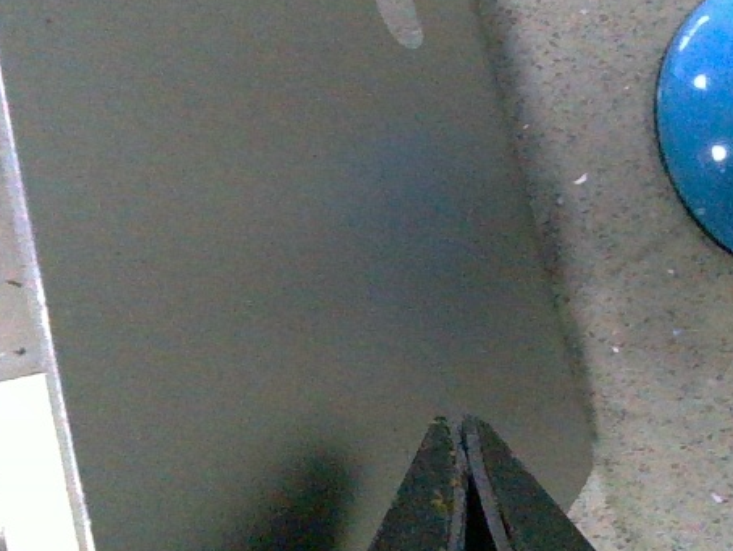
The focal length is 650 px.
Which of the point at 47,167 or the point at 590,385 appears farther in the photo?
the point at 590,385

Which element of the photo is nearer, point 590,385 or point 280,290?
point 280,290

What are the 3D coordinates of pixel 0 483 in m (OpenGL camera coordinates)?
(-0.130, -0.074, -0.230)

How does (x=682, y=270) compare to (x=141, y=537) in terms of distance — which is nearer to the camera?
(x=141, y=537)

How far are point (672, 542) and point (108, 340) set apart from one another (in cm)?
25.0

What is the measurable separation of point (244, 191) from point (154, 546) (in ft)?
0.177

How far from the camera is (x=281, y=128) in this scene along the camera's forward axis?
0.116 metres

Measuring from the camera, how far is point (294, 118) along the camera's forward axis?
0.396ft

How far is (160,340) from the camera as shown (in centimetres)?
8.4

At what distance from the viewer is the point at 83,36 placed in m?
0.086

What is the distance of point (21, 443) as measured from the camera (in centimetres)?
23.2

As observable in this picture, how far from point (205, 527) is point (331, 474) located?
0.087ft

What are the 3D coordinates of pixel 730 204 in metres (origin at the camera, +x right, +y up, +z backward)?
(0.149, 0.029, -0.257)

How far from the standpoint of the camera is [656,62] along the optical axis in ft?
0.910

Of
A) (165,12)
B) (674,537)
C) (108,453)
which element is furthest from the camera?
(674,537)

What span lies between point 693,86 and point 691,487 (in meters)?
0.164

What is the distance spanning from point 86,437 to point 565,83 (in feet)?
0.827

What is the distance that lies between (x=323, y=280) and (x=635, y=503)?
0.199 m

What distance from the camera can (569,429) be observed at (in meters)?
0.230

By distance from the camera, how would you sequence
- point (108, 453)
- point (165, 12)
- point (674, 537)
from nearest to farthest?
point (108, 453) → point (165, 12) → point (674, 537)

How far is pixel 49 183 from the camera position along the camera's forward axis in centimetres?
7.7

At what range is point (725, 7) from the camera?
26.8 centimetres

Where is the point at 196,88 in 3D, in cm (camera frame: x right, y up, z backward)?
(-2.6, 2.9, -10.1)
